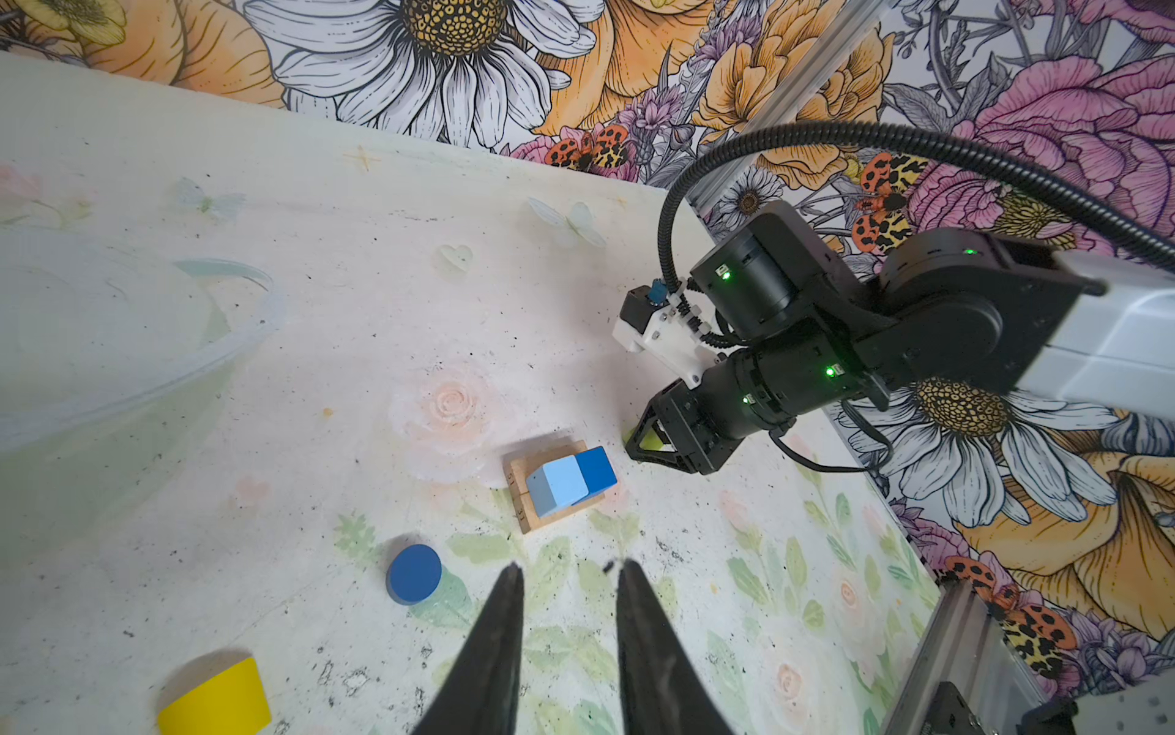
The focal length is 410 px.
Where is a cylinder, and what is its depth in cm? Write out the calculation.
Location: (413, 573)
Edges: (395, 556), (433, 594)
Apparent size = sqrt((433 - 395)**2 + (594 - 556)**2) = 54 px
Physical size ~ 3.1 cm
Depth = focal length * physical size / apparent size = 410 * 3.1 / 54 = 23.5 cm
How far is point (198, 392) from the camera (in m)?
0.25
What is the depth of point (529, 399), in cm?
37.5
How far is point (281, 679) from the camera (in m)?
0.21
